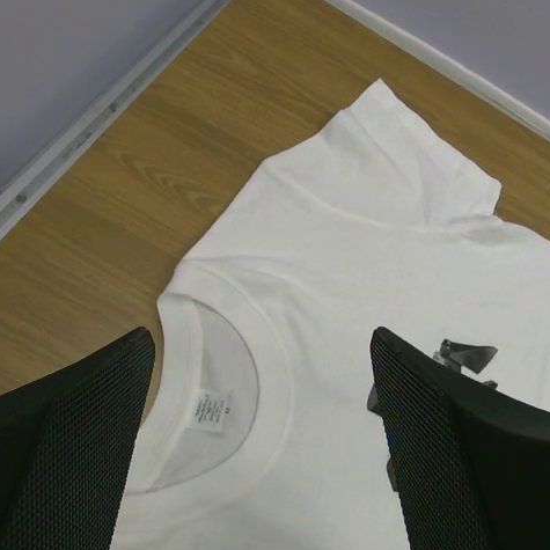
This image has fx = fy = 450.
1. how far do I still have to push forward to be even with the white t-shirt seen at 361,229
Roughly 0.219 metres
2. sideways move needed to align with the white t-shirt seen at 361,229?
Right by 0.082 metres
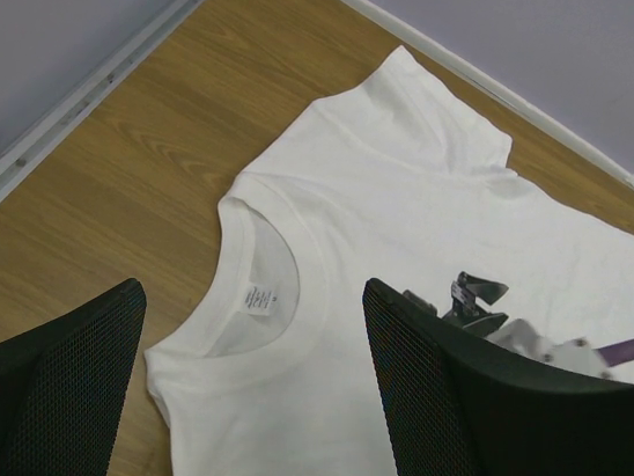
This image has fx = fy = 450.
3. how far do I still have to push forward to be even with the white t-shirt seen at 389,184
Roughly 0.250 metres
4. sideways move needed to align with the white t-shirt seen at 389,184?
Right by 0.127 metres
